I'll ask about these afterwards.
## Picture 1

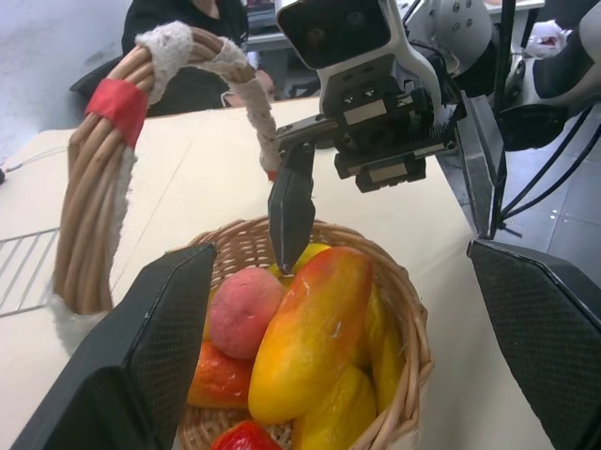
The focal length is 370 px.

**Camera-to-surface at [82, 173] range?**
~4.8 in

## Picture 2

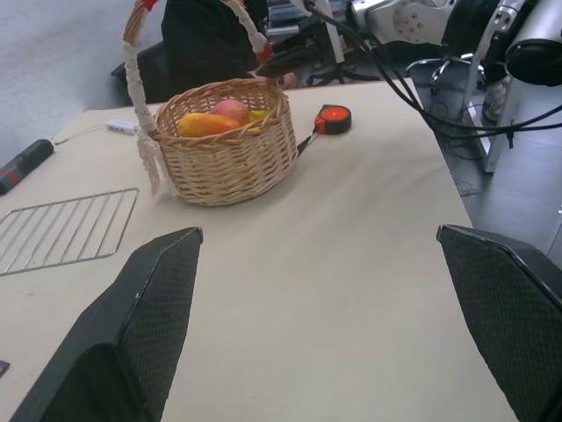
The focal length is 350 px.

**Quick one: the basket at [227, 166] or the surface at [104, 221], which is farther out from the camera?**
the surface at [104, 221]

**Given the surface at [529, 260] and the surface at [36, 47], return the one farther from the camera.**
the surface at [36, 47]

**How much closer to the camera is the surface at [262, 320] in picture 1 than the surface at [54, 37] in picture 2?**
23.3 in

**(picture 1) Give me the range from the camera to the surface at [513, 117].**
~12.9 in

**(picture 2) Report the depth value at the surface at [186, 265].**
~3.5 in

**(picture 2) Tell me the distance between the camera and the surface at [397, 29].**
~15.9 in

